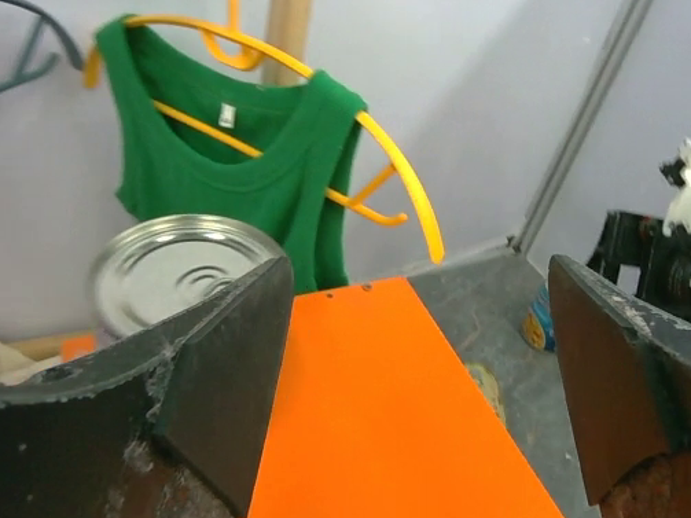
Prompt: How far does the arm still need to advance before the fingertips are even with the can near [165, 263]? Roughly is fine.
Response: 5 centimetres.

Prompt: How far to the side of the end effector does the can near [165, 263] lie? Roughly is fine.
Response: 12 centimetres to the left.

